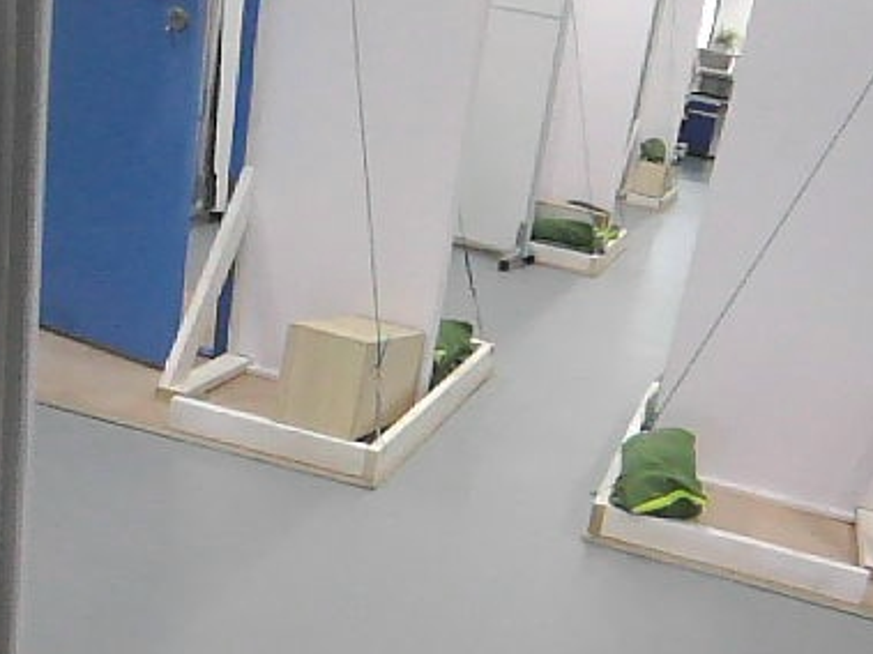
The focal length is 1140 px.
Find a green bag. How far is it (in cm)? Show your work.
Position in the image: (657, 473)
Edges: (620, 474), (696, 474)
Apparent size = 696 − 620 = 76 px
Real size ≈ 18.0 cm
Distance = focal length × real size / apparent size = 1140 × 18.0 / 76 = 270.0 cm
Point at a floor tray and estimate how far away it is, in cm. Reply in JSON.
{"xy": [735, 556], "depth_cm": 259.0}
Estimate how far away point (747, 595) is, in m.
2.515
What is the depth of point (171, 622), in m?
1.989
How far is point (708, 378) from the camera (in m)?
2.998
